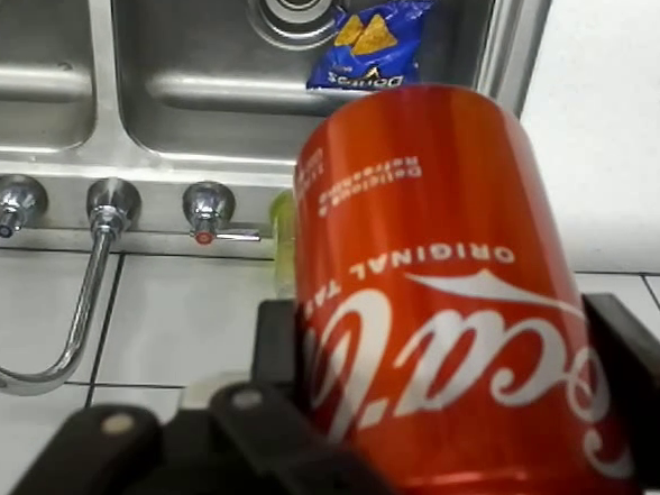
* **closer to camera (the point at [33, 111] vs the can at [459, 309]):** can at [459, 309]
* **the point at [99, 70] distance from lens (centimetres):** 79.3
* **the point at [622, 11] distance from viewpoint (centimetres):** 79.3
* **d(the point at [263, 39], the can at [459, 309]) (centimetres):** 82.8
